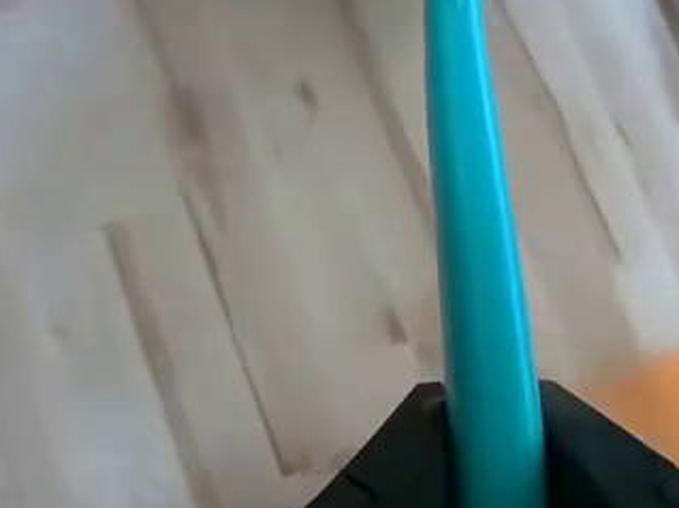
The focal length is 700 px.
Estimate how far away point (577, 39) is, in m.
0.456
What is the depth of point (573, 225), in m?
0.427
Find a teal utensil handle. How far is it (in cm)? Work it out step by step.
Location: (487, 336)
Edge pixels: (445, 319), (526, 315)
Span in the image = sqrt((526 - 445)^2 + (319 - 315)^2) = 81 px
True span ≈ 1.0 cm
Distance = focal length * true span / span in the image = 700 * 1.0 / 81 = 8.6 cm
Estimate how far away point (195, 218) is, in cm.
37.1
